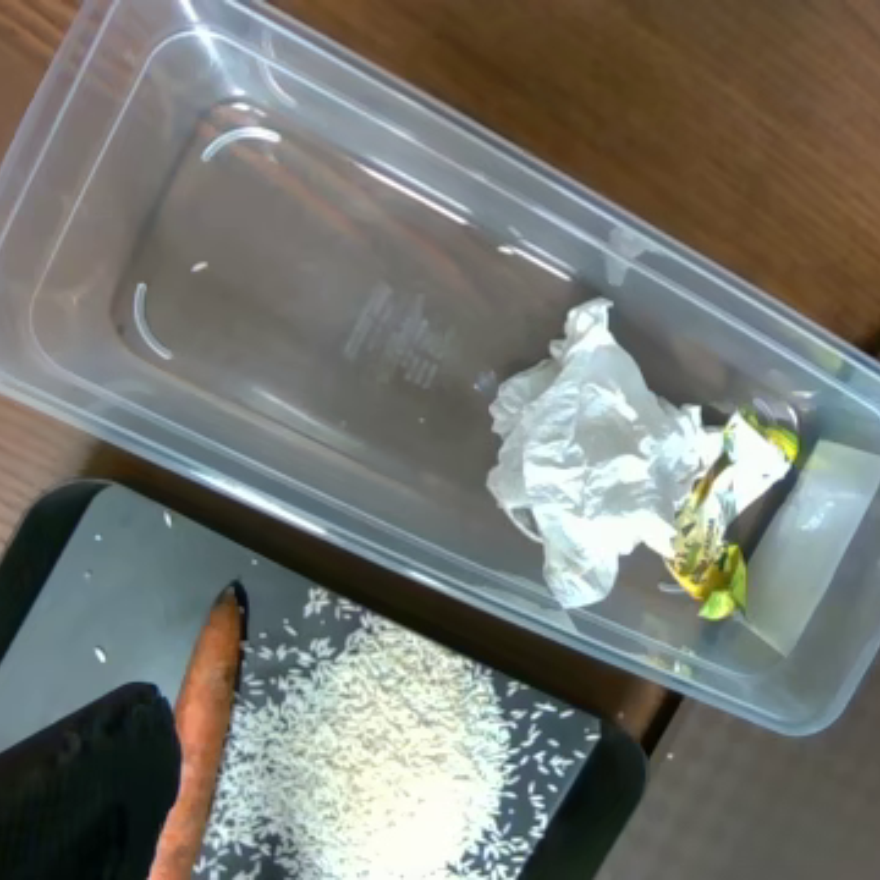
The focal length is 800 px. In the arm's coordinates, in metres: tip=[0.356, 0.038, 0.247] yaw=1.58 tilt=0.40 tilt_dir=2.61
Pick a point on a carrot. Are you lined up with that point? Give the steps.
Carrot: at (206, 700)
Where the gripper would land: (400, 454)
Offset right in the image ≈ -0.080 m
Offset up in the image ≈ -0.097 m
Image right, in the arm's axes = (cos(yaw), sin(yaw)) = (cos(1.58), sin(1.58)) = (-0.009, 1.000)
Image up, in the arm's axes = (-sin(yaw), cos(yaw)) = (-1.000, -0.009)
Move = offset right · image right + offset up · image up = -0.080 · (-0.009, 1.000) + (-0.097) · (-1.000, -0.009) = (0.098, -0.079) m
Goal = tip + move = (0.356, 0.038) + (0.098, -0.079) = (0.454, -0.041) m
Length of the move = √(0.098² + (-0.079)²) = 0.126 m
Lined up (within 0.02 m)? 0.126 ≥ 0.02, so no
